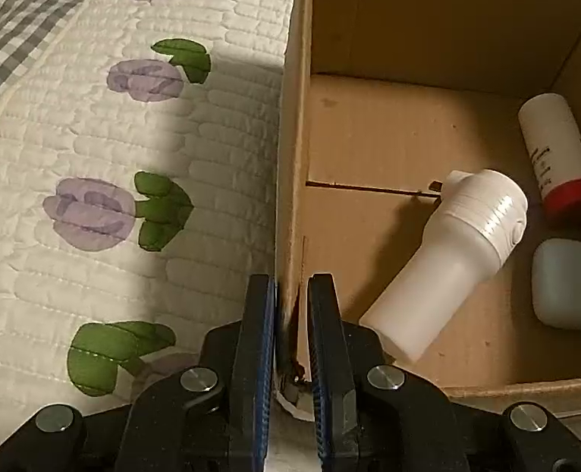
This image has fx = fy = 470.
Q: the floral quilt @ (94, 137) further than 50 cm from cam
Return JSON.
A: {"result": false}
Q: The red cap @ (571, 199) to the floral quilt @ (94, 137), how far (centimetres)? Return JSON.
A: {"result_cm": 26.5}
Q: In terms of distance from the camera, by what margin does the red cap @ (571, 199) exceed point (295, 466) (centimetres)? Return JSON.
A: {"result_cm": 3.7}
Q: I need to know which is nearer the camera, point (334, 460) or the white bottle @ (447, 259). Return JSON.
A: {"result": "point (334, 460)"}
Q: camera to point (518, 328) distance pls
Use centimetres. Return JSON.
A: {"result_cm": 21.8}
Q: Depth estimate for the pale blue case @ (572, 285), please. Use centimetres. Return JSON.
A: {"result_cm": 21.1}
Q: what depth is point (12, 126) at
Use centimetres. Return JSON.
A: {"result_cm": 22.9}
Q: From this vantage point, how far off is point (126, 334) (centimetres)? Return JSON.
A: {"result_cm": 18.5}
